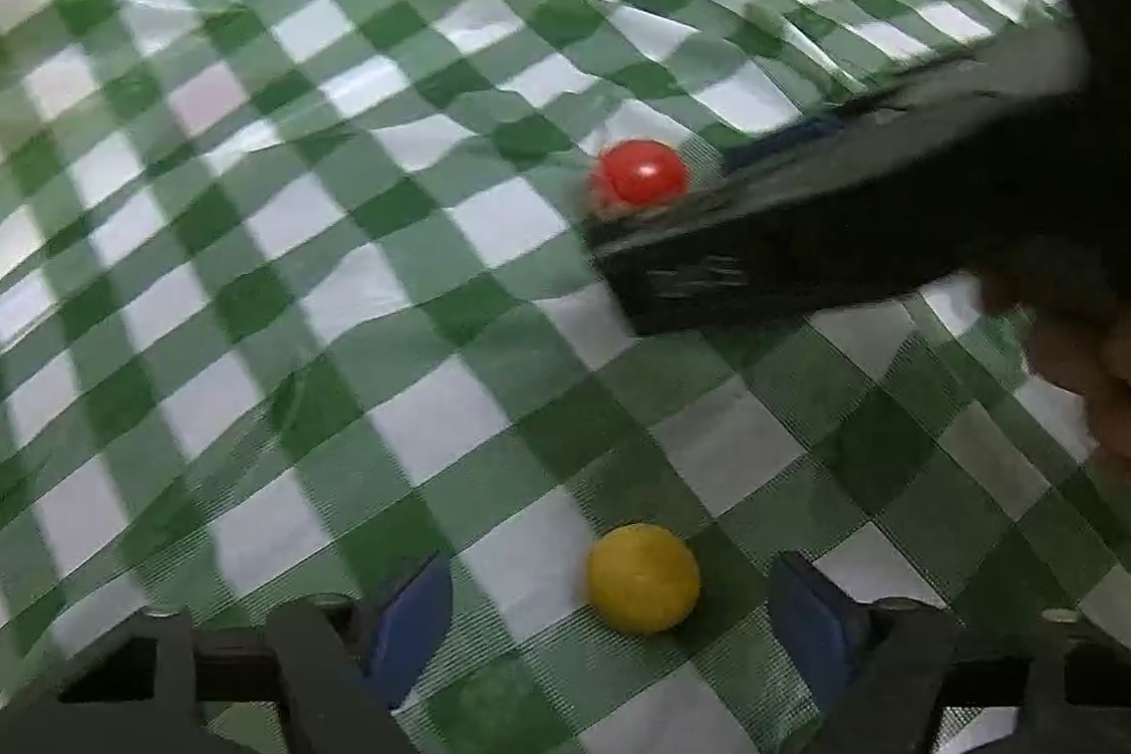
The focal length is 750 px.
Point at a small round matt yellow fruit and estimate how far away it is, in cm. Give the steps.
Location: (643, 581)
Endpoints: (587, 579), (699, 579)
Size in pixels = 699 - 587 = 112 px
Physical size ≈ 2.7 cm
Depth = focal length * physical size / size in pixels = 750 * 2.7 / 112 = 18.1 cm
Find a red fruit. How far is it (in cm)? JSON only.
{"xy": [637, 174], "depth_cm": 24.0}
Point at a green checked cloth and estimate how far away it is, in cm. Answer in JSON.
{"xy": [236, 42], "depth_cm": 31.0}
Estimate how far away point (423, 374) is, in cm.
22.0
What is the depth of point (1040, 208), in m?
0.103
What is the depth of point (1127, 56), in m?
0.076
